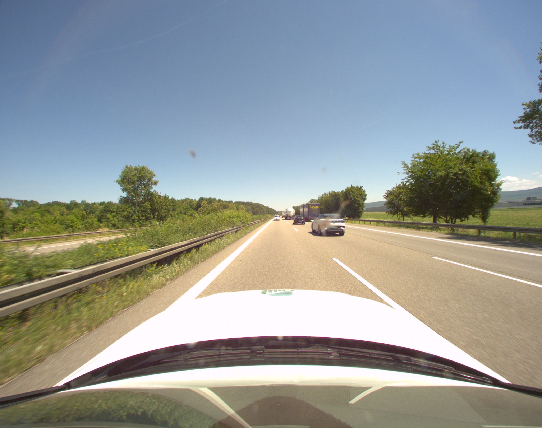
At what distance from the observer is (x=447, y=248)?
8677mm

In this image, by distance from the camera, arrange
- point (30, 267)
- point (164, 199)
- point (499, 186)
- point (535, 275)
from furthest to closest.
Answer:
point (164, 199)
point (499, 186)
point (535, 275)
point (30, 267)

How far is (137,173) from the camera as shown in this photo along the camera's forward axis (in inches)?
1396

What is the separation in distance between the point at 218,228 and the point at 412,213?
86.4 ft

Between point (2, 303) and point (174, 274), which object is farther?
point (174, 274)

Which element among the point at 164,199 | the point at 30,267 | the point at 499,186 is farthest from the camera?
the point at 164,199

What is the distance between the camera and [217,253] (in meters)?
8.23

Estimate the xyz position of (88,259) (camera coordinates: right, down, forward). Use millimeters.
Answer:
(-3553, 886, 3859)

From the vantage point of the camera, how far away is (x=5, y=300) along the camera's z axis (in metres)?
2.35

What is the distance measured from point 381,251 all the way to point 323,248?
2327mm

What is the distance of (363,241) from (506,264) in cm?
576

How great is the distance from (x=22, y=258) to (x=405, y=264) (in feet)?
27.3

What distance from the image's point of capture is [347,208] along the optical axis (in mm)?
50673

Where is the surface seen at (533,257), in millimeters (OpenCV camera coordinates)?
(8754, 1492, 6857)

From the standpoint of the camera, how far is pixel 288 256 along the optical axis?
7440 millimetres

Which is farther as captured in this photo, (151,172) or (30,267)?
(151,172)

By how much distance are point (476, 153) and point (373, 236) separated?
18205mm

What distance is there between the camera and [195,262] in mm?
6440

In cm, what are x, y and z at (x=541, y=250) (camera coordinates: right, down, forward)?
(1056, 147, 804)

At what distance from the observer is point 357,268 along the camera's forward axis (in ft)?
18.6

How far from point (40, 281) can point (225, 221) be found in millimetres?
11694

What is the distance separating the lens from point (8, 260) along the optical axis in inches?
111
